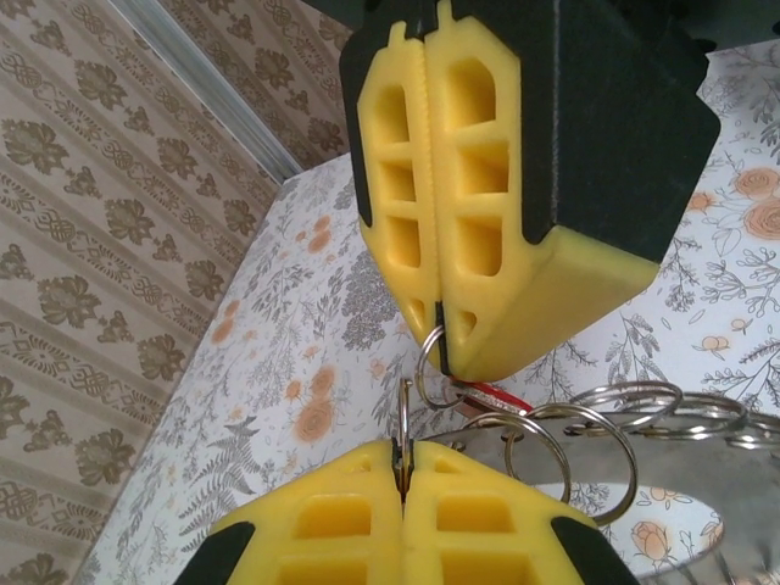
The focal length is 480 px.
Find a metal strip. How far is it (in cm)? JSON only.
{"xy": [280, 163], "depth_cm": 89.7}
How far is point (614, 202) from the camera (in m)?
0.07
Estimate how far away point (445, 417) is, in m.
0.37
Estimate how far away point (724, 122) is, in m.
0.40
